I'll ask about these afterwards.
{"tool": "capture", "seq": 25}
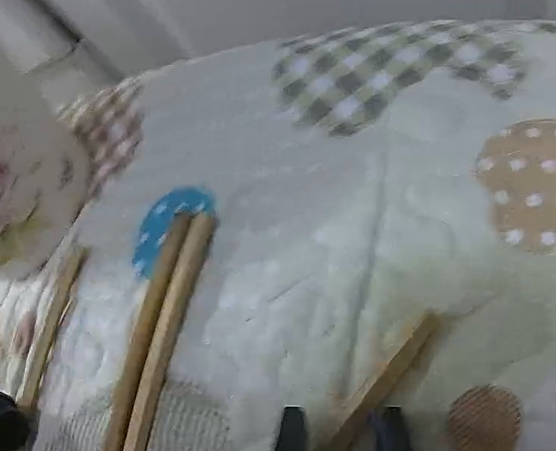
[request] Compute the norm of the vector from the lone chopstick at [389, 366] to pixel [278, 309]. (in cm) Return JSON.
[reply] {"estimate_cm": 4.2}
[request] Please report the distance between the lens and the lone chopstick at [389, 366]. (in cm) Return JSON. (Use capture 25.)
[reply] {"estimate_cm": 12.1}
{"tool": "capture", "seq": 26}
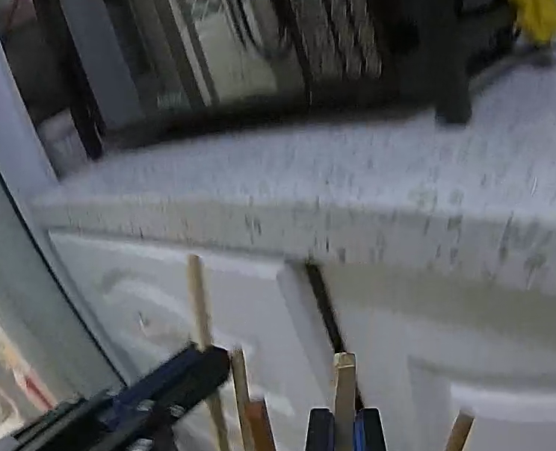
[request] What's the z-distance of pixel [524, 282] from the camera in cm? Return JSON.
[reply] {"estimate_cm": 18.1}
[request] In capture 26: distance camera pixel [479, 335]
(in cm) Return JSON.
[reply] {"estimate_cm": 23.9}
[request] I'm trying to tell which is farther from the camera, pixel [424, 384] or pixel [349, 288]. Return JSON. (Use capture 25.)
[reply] {"estimate": "pixel [349, 288]"}
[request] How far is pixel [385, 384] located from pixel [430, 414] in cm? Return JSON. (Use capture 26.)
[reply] {"estimate_cm": 4.1}
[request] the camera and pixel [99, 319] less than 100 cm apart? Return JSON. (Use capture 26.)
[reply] {"estimate": true}
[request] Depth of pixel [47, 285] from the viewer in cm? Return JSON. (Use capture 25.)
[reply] {"estimate_cm": 20.8}
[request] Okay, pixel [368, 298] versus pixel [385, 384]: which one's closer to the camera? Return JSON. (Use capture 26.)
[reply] {"estimate": "pixel [368, 298]"}
